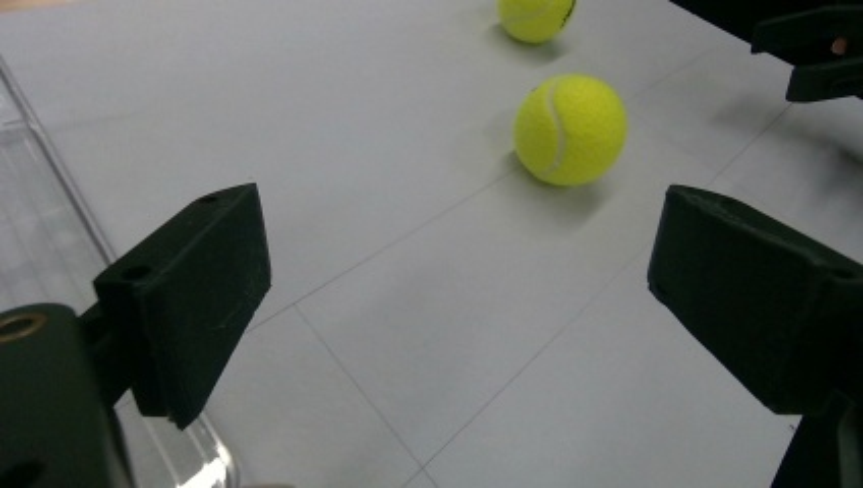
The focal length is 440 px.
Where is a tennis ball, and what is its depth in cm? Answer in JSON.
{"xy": [570, 118], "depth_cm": 24.1}
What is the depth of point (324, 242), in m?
0.228
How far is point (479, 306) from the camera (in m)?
0.224
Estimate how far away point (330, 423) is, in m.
0.178
